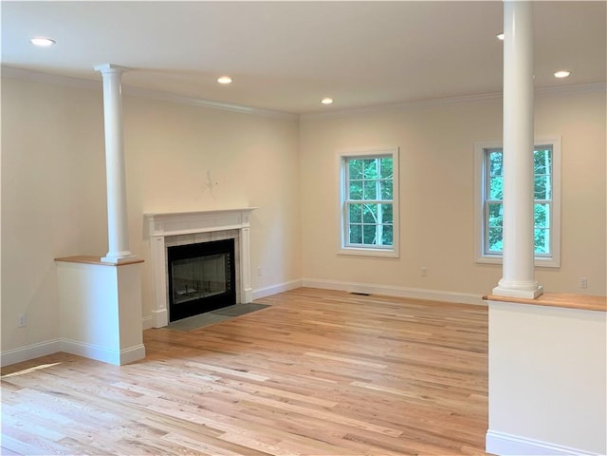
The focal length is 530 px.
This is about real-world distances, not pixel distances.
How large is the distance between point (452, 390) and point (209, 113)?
4257mm

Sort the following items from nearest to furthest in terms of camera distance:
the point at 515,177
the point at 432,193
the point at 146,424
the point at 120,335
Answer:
the point at 515,177 → the point at 146,424 → the point at 120,335 → the point at 432,193

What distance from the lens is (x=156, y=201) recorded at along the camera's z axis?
5781 mm

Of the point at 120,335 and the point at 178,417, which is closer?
the point at 178,417

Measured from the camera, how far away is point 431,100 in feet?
21.7

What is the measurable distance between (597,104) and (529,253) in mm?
3817

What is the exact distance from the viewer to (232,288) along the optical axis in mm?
6859

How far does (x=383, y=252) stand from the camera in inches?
285

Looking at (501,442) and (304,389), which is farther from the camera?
(304,389)

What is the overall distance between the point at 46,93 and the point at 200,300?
2.87 metres

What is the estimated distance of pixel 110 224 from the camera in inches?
183

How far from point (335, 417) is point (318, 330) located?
215 centimetres

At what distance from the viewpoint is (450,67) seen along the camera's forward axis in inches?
190

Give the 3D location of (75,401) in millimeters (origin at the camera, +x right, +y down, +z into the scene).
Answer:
(-1604, 1217, 3711)

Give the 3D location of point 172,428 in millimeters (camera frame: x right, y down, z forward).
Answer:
(-806, 1231, 3240)

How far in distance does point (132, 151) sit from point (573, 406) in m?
4.57

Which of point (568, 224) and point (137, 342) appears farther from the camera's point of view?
point (568, 224)

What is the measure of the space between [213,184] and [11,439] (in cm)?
385

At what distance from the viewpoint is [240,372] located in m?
4.25

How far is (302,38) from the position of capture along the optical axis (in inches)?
148

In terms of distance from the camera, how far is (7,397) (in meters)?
3.80

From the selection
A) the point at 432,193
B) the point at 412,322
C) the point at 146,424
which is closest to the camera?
the point at 146,424

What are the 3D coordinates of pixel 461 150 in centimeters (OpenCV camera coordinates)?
(196, -96, 654)
